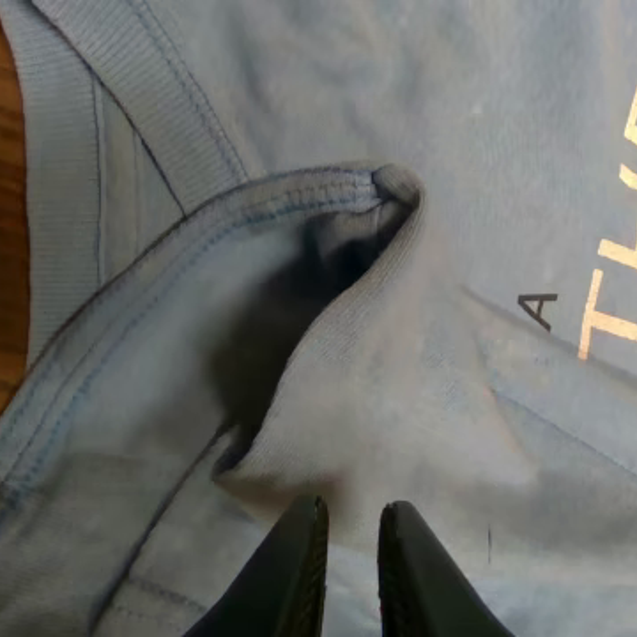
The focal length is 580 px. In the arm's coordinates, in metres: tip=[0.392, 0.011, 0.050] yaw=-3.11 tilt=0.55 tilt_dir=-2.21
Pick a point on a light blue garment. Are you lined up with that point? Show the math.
Light blue garment: pixel (629, 522)
Where the gripper would land: (282, 449)
Gap right in the image: about 0.119 m
Gap up in the image: about -0.036 m
Image right, in the arm's axes = (cos(yaw), sin(yaw)) = (cos(-3.11), sin(-3.11)) = (-1.000, -0.032)
Image up, in the arm's axes = (-sin(yaw), cos(yaw)) = (0.032, -1.000)
Move = gap right * image right + gap up * image up = 0.119 * (-1.000, -0.032) + (-0.036) * (0.032, -1.000) = (-0.120, 0.032) m
New position = tip + move = (0.392, 0.011) + (-0.120, 0.032) = (0.272, 0.043) m
Distance to move = sqrt((-0.120)^2 + 0.032^2) = 0.124 m
Lined up (within 0.02 m)? 0.124 >= 0.02, so no
